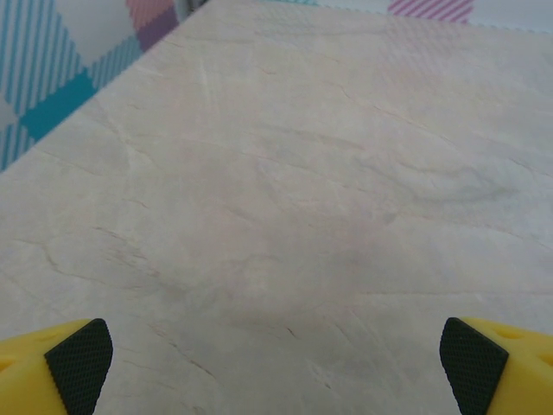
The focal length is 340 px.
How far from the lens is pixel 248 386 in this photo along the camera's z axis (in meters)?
0.145

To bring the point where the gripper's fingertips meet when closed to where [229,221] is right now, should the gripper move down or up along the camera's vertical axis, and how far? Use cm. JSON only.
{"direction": "up", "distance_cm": 2.7}

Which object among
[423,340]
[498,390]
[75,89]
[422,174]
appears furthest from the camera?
[75,89]

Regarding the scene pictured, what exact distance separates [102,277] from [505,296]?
0.677 feet

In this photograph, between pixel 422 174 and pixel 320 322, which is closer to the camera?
pixel 320 322

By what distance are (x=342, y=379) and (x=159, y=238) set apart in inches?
4.76

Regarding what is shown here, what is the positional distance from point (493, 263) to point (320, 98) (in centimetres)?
17.3

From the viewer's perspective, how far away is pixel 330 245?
0.189 meters

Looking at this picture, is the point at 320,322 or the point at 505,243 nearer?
the point at 320,322

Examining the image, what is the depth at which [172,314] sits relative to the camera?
16.6 cm

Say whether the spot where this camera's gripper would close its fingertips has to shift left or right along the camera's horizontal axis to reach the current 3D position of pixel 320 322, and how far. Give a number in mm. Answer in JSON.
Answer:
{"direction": "right", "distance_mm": 23}

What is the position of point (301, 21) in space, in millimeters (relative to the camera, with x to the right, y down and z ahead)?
(33, -206, 371)

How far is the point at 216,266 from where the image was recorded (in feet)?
0.597

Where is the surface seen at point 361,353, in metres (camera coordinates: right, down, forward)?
(0.040, 0.065, 0.152)

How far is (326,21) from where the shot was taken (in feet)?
1.211

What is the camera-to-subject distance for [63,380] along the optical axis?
74mm

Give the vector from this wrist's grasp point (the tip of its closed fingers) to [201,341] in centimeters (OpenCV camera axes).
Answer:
(-3.3, 2.6, 6.5)

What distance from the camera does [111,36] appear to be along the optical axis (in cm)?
36.5

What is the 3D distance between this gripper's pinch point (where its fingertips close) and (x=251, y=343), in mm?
69

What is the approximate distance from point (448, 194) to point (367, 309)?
0.097 metres

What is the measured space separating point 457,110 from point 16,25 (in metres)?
0.360

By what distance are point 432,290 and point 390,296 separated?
22 mm

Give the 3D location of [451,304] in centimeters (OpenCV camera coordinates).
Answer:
(8.8, 4.7, 16.5)

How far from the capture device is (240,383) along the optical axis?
0.477ft

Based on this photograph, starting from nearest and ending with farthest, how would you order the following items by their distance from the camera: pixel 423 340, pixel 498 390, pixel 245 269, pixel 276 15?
pixel 498 390, pixel 423 340, pixel 245 269, pixel 276 15

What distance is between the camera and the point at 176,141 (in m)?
0.248

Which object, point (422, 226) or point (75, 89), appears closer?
point (422, 226)
